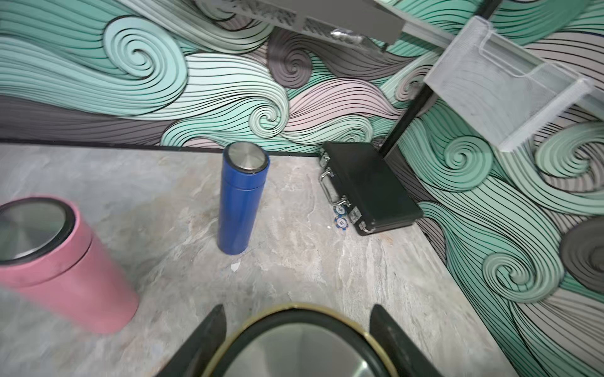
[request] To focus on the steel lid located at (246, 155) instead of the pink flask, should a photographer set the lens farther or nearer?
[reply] Farther
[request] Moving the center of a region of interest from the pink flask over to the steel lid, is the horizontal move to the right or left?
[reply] Right
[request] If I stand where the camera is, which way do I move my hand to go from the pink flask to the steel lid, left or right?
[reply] Right
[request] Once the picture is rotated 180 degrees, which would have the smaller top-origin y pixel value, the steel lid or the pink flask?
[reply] The pink flask
